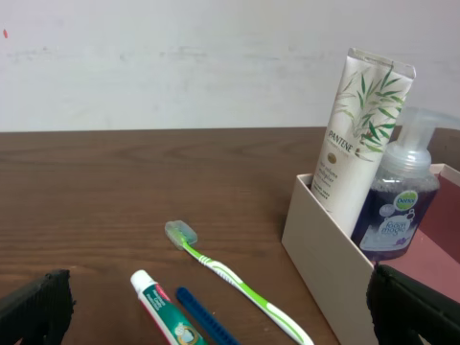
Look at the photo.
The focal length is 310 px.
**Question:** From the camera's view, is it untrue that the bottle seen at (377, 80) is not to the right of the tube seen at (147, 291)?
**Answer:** yes

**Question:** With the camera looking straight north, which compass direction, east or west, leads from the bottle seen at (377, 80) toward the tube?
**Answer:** west

